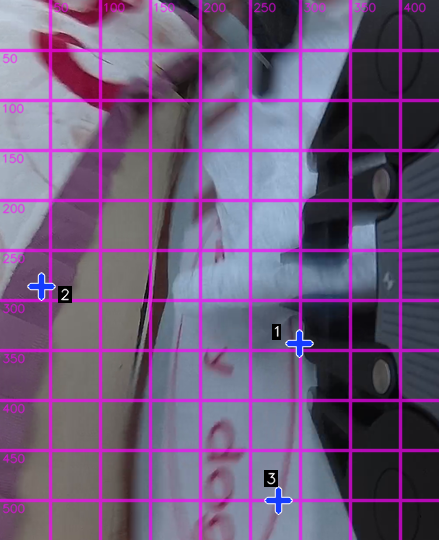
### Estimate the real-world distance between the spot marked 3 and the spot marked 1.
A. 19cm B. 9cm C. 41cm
B

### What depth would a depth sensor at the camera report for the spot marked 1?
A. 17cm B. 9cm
A

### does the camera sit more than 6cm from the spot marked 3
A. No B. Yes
B

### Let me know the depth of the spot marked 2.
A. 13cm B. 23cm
B

